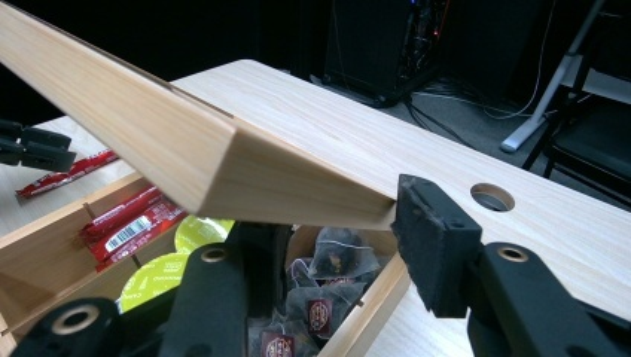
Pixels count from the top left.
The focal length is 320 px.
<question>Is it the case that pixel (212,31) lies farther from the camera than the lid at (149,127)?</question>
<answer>Yes.</answer>
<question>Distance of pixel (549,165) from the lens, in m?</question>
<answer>1.173 meters.</answer>
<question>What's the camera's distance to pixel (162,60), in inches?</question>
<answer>51.9 inches.</answer>
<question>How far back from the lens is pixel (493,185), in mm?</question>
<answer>407 millimeters.</answer>
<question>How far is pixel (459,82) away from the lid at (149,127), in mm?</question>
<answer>2400 millimeters.</answer>
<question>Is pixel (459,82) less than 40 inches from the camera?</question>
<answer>No.</answer>
